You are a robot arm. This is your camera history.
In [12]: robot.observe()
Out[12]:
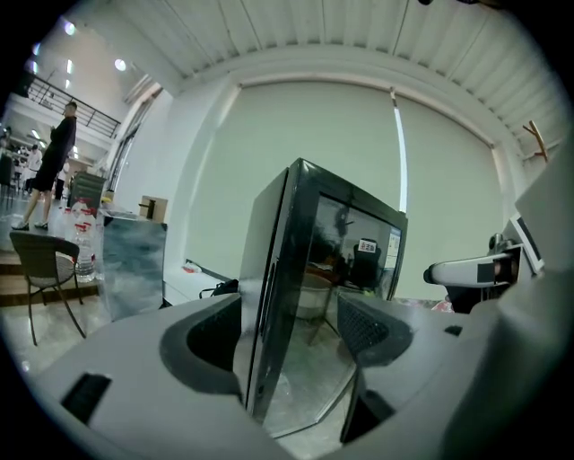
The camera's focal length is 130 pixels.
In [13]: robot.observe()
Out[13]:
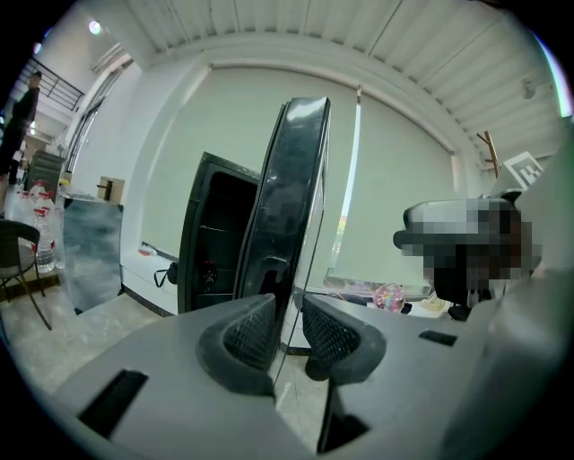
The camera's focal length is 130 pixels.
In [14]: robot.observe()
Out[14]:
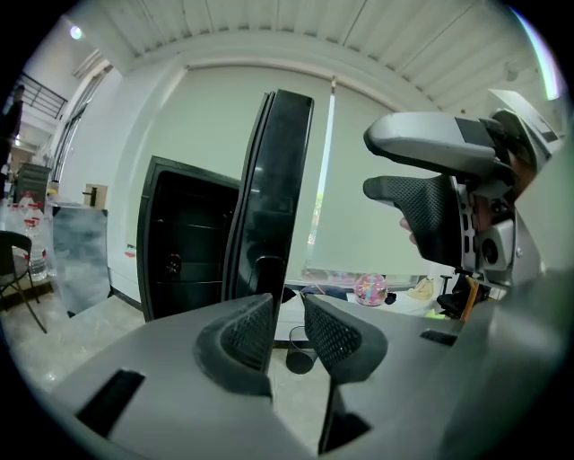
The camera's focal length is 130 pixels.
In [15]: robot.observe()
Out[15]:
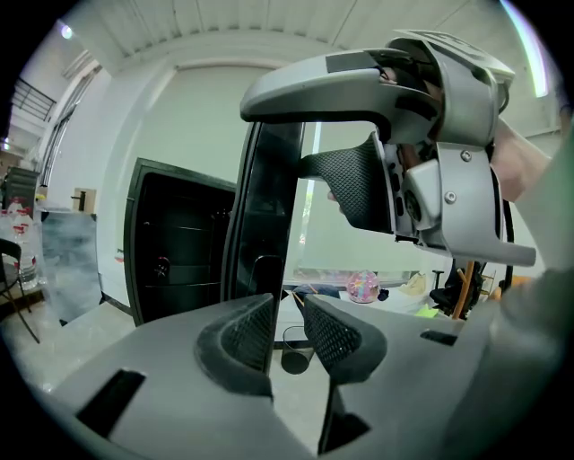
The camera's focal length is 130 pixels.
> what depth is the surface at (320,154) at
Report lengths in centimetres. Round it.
I'd say 14cm.
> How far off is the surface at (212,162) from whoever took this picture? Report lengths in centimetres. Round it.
It's about 92cm away.
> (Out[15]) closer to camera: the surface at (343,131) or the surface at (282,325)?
The surface at (282,325) is in front.
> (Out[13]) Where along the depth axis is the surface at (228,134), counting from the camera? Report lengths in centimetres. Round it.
Around 95cm.
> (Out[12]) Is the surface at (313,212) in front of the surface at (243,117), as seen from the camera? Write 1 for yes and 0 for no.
1
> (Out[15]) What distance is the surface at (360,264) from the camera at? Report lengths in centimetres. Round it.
It's 115cm away.
